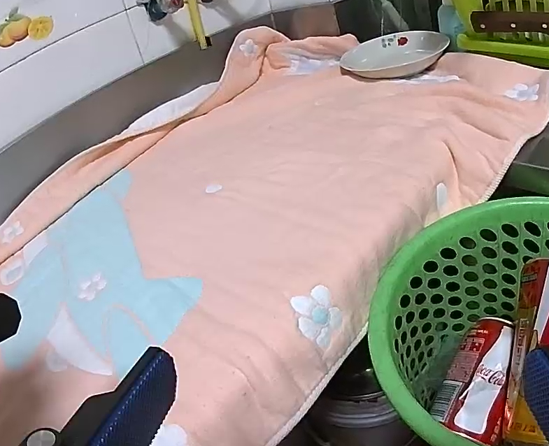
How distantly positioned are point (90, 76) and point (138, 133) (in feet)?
0.454

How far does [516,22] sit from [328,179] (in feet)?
1.084

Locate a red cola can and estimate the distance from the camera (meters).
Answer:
[480,377], 0.297 meters

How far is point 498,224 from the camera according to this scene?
0.367m

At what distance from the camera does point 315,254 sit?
13.04 inches

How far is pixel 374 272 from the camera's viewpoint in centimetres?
32.6

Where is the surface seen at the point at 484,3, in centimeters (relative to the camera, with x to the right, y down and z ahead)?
(27.5, -30.7, 48.2)

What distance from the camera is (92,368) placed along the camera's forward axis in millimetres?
301

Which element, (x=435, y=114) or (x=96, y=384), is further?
(x=435, y=114)

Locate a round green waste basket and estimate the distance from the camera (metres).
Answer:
[417, 258], 0.351 metres

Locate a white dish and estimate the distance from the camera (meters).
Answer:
(394, 53), 0.686 meters

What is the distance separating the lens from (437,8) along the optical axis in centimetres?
68.8

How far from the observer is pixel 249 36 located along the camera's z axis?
30.89 inches

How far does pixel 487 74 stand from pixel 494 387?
40.0 cm

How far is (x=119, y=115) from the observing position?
67.7cm

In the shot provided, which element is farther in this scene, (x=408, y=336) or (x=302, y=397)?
(x=408, y=336)

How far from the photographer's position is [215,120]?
2.161ft

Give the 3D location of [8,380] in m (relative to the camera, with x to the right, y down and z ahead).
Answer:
(-0.247, 0.137, 0.316)

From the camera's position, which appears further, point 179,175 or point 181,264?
point 179,175

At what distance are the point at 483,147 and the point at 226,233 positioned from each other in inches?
10.40
